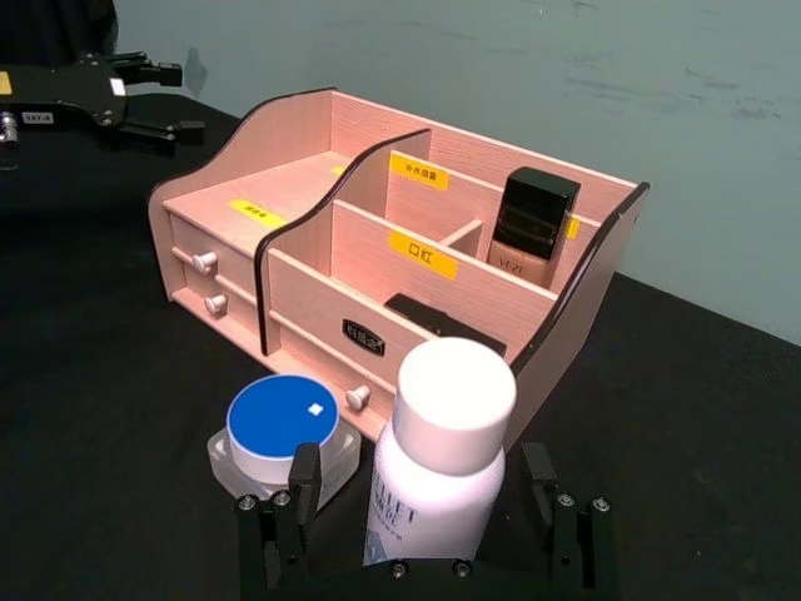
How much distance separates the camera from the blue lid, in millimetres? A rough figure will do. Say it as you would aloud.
Two hundred forty-one millimetres
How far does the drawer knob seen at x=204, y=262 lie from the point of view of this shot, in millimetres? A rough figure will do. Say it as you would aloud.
Three hundred thirty-one millimetres
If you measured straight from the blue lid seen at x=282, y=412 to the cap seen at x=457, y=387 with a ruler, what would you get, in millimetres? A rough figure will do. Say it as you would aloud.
One hundred twenty-seven millimetres
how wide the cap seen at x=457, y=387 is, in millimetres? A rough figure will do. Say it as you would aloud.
Thirty-two millimetres
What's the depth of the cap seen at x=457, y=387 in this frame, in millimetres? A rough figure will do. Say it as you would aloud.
One hundred forty-two millimetres
